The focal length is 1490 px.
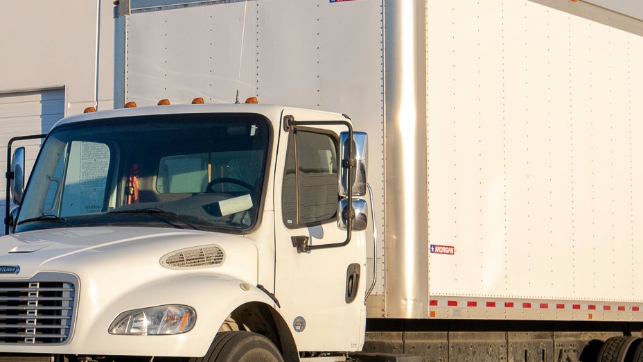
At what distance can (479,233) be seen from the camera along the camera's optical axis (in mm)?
11254

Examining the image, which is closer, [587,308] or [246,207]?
[246,207]

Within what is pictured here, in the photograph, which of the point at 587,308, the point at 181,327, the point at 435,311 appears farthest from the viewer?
the point at 587,308

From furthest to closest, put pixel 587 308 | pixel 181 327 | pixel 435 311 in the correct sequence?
1. pixel 587 308
2. pixel 435 311
3. pixel 181 327

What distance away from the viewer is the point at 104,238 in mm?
9319

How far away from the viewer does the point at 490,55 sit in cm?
1150

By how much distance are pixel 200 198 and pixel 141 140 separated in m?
0.64

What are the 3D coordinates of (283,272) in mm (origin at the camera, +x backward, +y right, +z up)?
(-9738, -252, -601)

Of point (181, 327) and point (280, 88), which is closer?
point (181, 327)

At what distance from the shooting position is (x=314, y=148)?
1006 centimetres

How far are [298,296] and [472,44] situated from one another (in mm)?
2666

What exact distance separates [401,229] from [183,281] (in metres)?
2.07

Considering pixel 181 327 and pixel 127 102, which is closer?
pixel 181 327

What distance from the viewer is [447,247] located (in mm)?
10830

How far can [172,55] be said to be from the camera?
37.3 ft

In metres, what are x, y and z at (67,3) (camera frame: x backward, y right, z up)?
(-22.63, -3.85, 2.69)

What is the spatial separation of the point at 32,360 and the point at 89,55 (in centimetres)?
1371

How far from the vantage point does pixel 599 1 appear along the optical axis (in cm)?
1908

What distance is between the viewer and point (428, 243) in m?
10.6

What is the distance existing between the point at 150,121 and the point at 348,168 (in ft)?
4.59

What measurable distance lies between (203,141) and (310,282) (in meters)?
1.19

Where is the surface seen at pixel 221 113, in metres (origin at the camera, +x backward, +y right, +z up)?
(-10.01, -0.67, 0.45)

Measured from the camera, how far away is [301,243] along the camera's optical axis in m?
9.87
